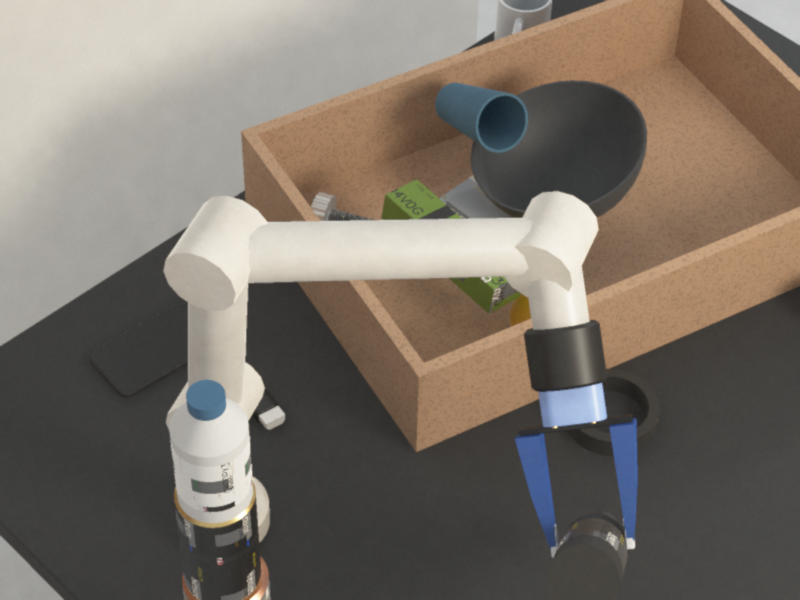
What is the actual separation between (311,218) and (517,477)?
349mm

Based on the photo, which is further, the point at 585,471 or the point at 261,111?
the point at 261,111

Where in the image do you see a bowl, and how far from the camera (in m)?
[567, 149], 2.162 m

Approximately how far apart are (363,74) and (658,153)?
2.075 feet

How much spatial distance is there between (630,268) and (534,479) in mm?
512

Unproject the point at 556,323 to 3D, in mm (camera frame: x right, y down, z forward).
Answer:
(135, 20, 1631)

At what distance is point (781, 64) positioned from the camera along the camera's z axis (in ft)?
7.11

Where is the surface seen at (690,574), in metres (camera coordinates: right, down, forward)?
(0.283, 0.268, 1.840)

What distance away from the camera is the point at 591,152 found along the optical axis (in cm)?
215.1

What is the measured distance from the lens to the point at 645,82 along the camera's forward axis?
2.32 meters

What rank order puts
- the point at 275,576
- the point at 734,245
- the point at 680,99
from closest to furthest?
the point at 275,576, the point at 734,245, the point at 680,99

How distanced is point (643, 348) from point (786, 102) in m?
0.36

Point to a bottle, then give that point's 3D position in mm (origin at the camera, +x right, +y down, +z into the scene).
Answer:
(211,454), at (-144, 118, 1440)

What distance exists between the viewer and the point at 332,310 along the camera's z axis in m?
2.02

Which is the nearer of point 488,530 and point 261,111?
point 488,530

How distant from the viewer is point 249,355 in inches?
79.44

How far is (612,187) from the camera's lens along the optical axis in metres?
2.11

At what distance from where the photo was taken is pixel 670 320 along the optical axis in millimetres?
2010

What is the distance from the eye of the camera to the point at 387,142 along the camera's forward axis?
7.191 feet
